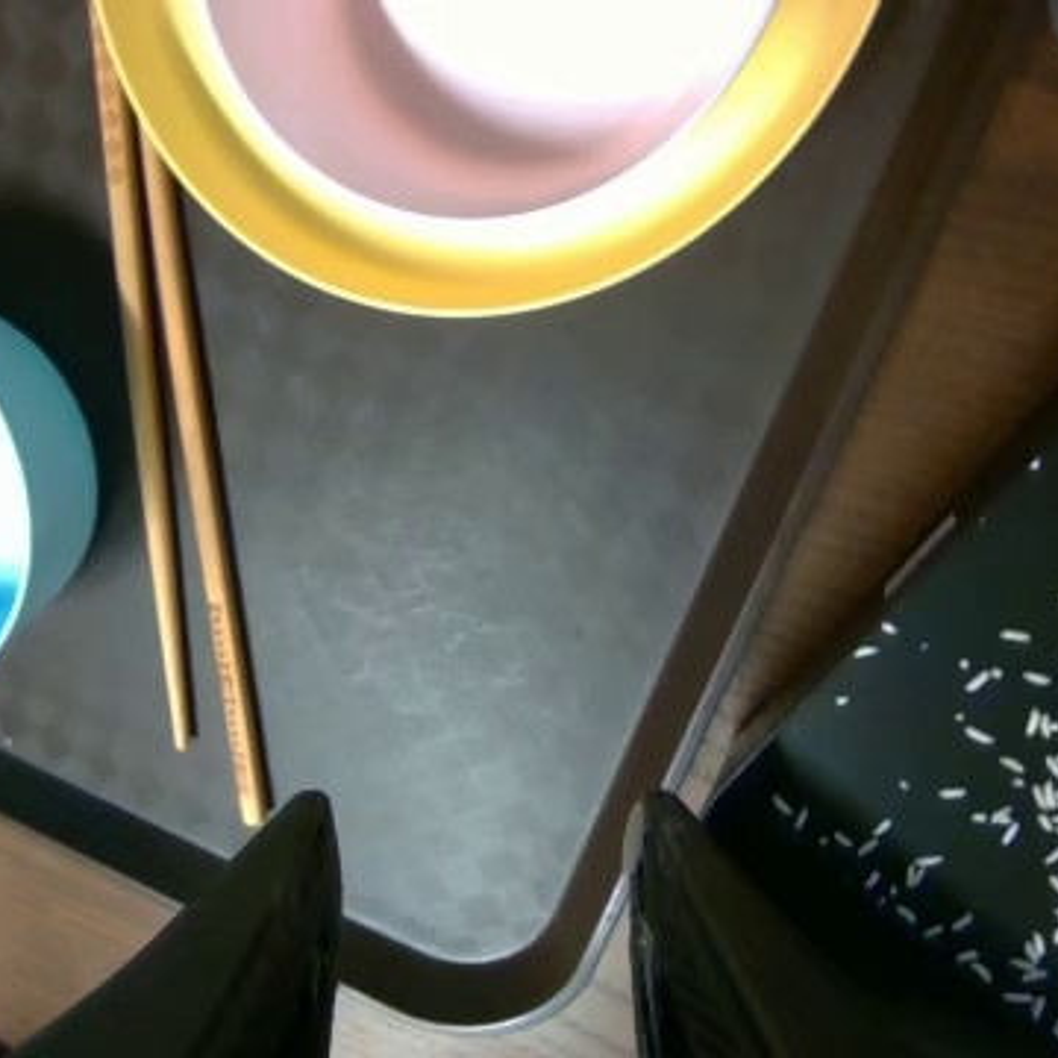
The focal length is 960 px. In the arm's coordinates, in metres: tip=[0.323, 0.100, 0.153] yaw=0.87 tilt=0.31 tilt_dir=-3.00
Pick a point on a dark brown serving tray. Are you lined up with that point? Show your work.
Dark brown serving tray: pixel (524, 483)
Spot straight below the gripper: (622, 526)
Error right in the image: about -0.026 m
Error up in the image: about 0.009 m
Image right, in the arm's axes = (cos(yaw), sin(yaw)) = (cos(0.87), sin(0.87)) = (0.645, 0.764)
Image up, in the arm's axes = (-sin(yaw), cos(yaw)) = (-0.764, 0.645)
Move = error right * image right + error up * image up = -0.026 * (0.645, 0.764) + 0.009 * (-0.764, 0.645) = (-0.024, -0.014) m
Goal = tip + move = (0.323, 0.100) + (-0.024, -0.014) = (0.299, 0.086) m
Distance to move = sqrt((-0.024)^2 + (-0.014)^2) = 0.028 m
Lined up (within 0.02 m)? 0.028 >= 0.02, so no
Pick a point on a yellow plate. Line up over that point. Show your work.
Yellow plate: pixel (407, 263)
Spot straight below the gripper: (622, 526)
Error right in the image: about -0.054 m
Error up in the image: about 0.066 m
Image right, in the arm's axes = (cos(yaw), sin(yaw)) = (cos(0.87), sin(0.87)) = (0.645, 0.764)
Image up, in the arm's axes = (-sin(yaw), cos(yaw)) = (-0.764, 0.645)
Move = error right * image right + error up * image up = -0.054 * (0.645, 0.764) + 0.066 * (-0.764, 0.645) = (-0.085, 0.001) m
Goal = tip + move = (0.323, 0.100) + (-0.085, 0.001) = (0.238, 0.101) m
Distance to move = sqrt((-0.085)^2 + 0.001^2) = 0.085 m
Lined up to begin with (within 0.02 m)? 0.085 >= 0.02, so no
